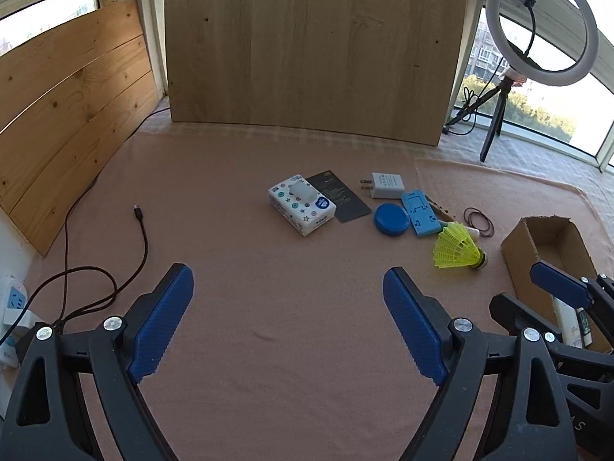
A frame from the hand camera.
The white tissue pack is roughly 0.051 m across.
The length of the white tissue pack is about 0.078 m.
